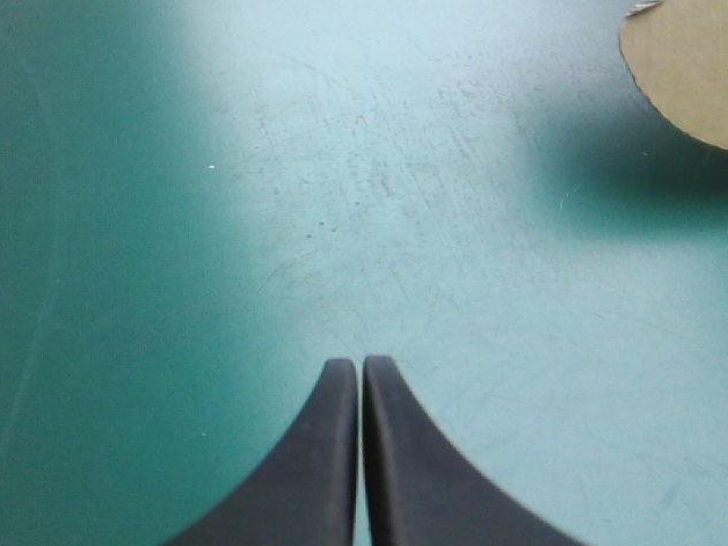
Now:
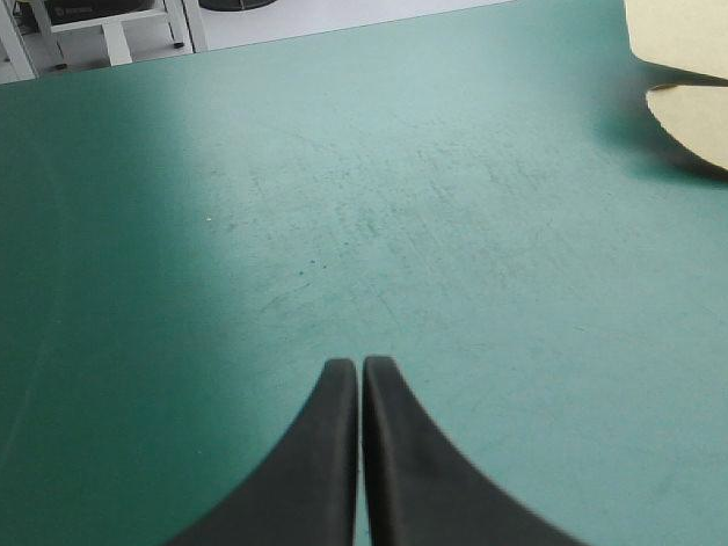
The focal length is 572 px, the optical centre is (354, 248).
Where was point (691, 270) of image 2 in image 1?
[723, 252]
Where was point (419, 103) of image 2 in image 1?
[443, 29]
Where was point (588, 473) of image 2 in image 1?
[594, 477]
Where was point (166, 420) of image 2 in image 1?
[170, 397]
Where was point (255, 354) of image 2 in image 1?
[260, 328]
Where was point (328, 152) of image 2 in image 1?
[341, 88]
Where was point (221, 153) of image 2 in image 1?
[225, 84]
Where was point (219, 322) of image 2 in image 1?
[223, 290]
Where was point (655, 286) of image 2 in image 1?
[683, 270]
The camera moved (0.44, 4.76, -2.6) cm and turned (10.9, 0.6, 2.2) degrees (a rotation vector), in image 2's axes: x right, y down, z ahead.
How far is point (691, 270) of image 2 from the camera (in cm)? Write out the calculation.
In image 1: (723, 252)
Lens distortion: small
Without the rotation = (723, 252) rotated by (-10.9, -0.6, -2.2) degrees = (723, 347)
Shift in y = 347 − 270 = 77 px
Pixels from centre = 347 − 248 = 99 px
Depth = (focal length × move down − pixels from centre × move ahead) / shift = (572 × 4.76 − 99 × (-2.6)) / 77 = (2722.72 − (-257.4)) / 77 = 2980.12 / 77 = 38.7 cm
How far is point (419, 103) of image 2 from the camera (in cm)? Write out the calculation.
In image 1: (443, 29)
Lens distortion: small
Without the rotation = (443, 29) rotated by (-10.9, -0.6, -2.2) degrees = (426, 144)
Shift in y = 144 − 103 = 41 px
Pixels from centre = 144 − 248 = -104 px
Depth = (focal length × move down − pixels from centre × move ahead) / shift = (572 × 4.76 − (-104) × (-2.6)) / 41 = (2722.72 − 270.4) / 41 = 2452.32 / 41 = 59.8 cm
